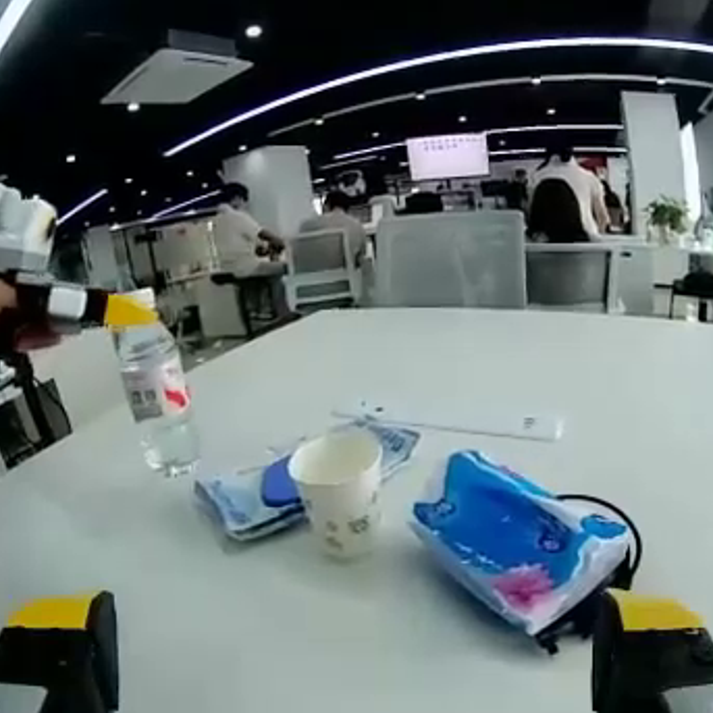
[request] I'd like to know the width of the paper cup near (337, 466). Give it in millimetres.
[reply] Approximately 61 millimetres.
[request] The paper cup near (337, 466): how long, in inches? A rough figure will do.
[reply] It comes to about 4 inches.
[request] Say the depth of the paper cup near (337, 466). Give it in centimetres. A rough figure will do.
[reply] It's about 36 centimetres away.
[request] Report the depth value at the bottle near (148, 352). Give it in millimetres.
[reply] I'd estimate 360 millimetres.
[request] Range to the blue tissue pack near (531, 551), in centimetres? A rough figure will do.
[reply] 25 centimetres from the camera.
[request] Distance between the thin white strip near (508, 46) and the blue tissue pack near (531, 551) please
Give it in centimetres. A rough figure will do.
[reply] Looks like 438 centimetres.
